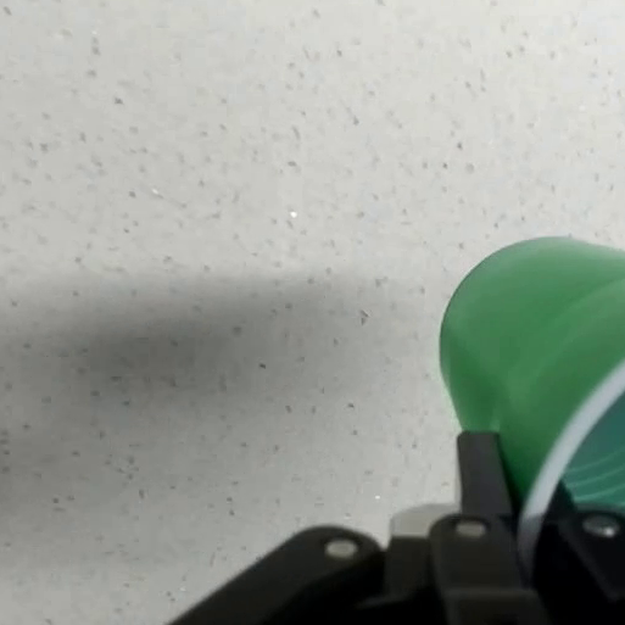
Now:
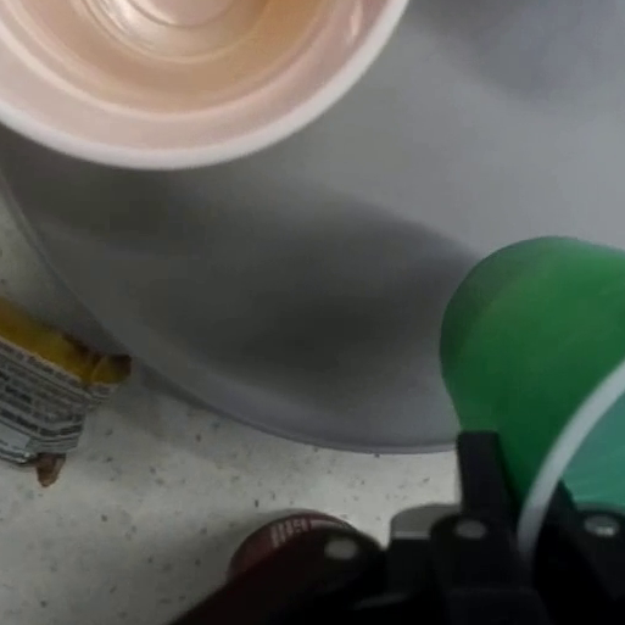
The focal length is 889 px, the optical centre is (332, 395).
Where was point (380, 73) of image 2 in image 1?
out of view
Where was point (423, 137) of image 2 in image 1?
out of view
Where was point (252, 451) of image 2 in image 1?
out of view
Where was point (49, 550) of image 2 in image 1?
out of view
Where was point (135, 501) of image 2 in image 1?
out of view
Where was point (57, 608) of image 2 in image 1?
out of view
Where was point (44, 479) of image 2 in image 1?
out of view
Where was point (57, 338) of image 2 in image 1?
out of view
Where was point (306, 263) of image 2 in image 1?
out of view
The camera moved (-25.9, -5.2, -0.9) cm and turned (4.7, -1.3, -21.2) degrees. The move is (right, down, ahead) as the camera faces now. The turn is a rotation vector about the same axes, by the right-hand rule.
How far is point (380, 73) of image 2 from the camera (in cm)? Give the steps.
Same point in image 1: out of view, so can't triangulate
Estimated depth ≈ 26.8 cm
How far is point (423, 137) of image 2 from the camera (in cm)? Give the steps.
Same point in image 1: out of view, so can't triangulate
Estimated depth ≈ 27.7 cm
